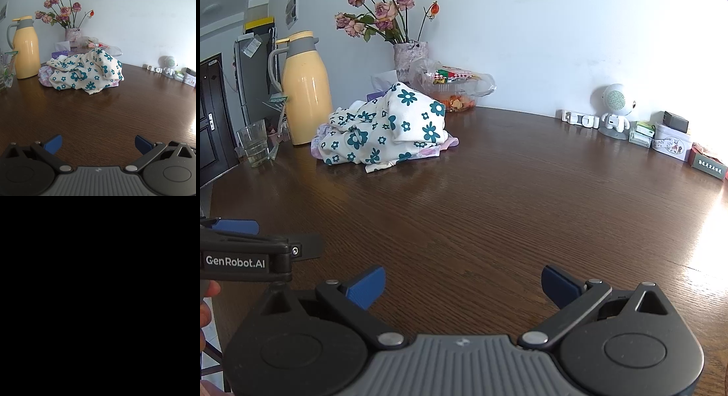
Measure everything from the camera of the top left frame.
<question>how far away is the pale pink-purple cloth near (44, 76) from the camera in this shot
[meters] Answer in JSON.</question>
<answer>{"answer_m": 0.354}</answer>
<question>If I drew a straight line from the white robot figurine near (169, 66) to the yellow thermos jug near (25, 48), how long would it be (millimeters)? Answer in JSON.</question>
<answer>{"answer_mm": 771}</answer>
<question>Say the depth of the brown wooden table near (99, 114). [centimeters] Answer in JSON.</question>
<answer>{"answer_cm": 24.7}</answer>
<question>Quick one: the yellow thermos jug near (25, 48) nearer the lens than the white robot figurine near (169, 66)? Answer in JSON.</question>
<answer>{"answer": true}</answer>
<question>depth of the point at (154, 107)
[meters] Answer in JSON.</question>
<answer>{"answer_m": 0.279}</answer>
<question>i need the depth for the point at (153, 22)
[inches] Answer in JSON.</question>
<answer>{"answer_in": 20.4}</answer>
